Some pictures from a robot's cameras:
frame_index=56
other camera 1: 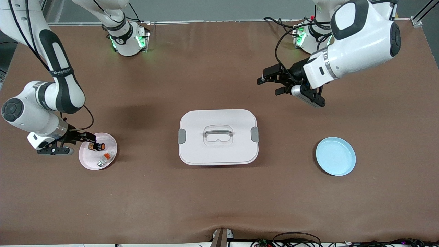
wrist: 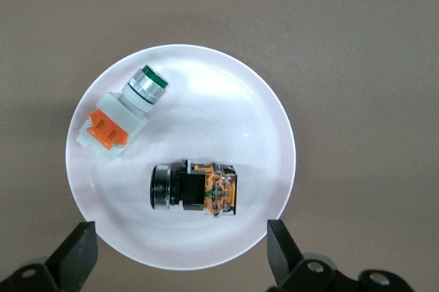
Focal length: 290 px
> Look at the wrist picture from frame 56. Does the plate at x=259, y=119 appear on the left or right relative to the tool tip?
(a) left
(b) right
b
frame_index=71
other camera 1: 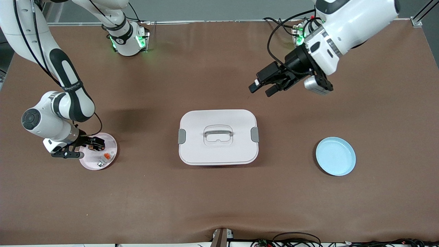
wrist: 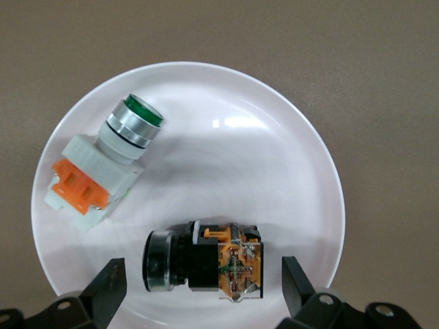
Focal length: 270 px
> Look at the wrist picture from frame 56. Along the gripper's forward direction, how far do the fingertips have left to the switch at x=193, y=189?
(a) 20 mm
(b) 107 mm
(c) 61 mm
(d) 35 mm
c
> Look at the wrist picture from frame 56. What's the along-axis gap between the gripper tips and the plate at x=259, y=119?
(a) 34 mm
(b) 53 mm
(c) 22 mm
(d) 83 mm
d
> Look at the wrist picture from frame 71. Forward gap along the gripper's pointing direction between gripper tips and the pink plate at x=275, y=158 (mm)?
6 mm
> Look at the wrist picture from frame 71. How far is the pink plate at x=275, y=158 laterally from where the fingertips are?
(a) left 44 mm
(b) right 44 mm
b
